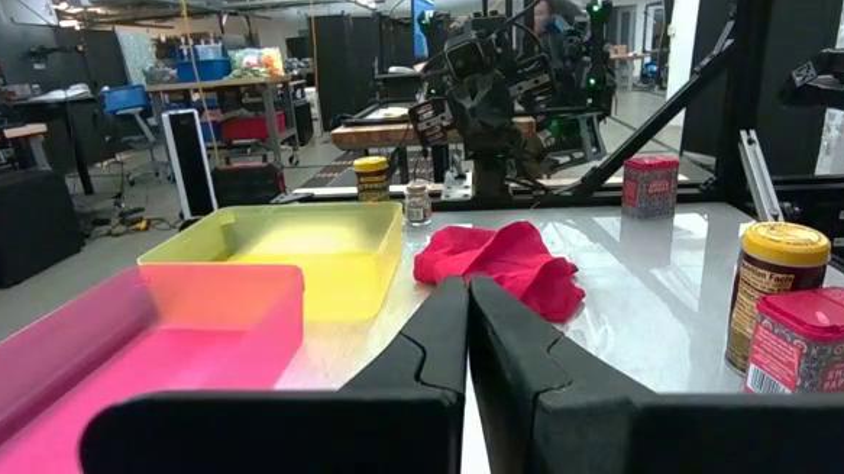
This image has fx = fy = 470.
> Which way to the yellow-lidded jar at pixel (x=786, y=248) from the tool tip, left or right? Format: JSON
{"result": "right"}
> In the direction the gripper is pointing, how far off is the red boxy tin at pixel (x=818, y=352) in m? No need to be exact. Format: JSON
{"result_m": 0.13}
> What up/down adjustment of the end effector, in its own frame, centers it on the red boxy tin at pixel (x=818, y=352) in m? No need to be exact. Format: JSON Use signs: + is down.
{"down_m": 0.11}
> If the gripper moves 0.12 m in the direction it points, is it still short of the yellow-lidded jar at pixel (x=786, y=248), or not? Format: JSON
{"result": true}
